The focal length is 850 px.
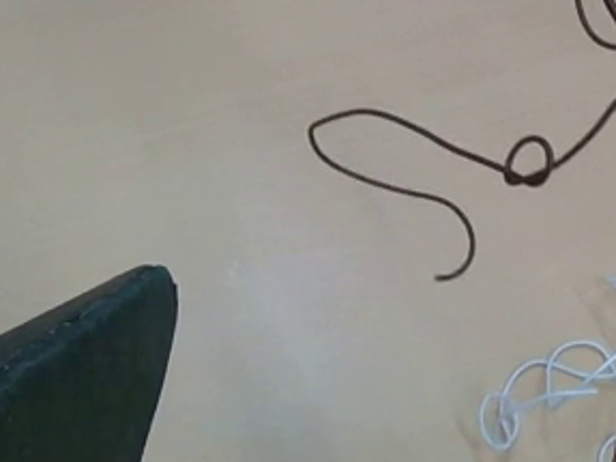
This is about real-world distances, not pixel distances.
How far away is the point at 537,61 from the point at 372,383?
220 mm

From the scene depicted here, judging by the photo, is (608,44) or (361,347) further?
(608,44)

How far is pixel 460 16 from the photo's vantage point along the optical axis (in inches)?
19.37

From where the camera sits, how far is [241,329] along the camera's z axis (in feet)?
1.26

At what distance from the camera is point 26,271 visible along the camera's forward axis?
1.302 feet

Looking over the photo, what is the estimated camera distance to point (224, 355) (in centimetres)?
37.7

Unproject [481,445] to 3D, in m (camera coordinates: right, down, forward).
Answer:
(0.073, 0.090, 0.357)

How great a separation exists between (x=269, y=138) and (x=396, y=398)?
150mm

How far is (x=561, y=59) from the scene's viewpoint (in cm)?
47.6

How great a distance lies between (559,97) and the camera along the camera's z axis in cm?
46.0

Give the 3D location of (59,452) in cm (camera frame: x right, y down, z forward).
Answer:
(-3.0, 2.7, 11.3)

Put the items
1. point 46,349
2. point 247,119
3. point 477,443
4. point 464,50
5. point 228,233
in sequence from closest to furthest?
point 46,349, point 477,443, point 228,233, point 247,119, point 464,50

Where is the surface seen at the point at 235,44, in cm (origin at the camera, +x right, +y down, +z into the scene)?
(-3.9, -10.3, 47.4)

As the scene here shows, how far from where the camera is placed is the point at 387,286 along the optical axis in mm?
395

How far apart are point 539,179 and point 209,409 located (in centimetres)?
19.8

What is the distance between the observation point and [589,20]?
494 millimetres

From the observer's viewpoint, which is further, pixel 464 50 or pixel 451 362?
pixel 464 50

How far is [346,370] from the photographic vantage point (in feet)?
1.23

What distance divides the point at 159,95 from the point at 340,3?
12.1 centimetres

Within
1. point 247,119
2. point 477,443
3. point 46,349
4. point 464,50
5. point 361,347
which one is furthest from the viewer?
point 464,50

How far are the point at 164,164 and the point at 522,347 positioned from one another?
0.633ft

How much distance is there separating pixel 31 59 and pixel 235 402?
8.62 inches

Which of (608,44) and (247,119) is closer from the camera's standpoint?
(247,119)
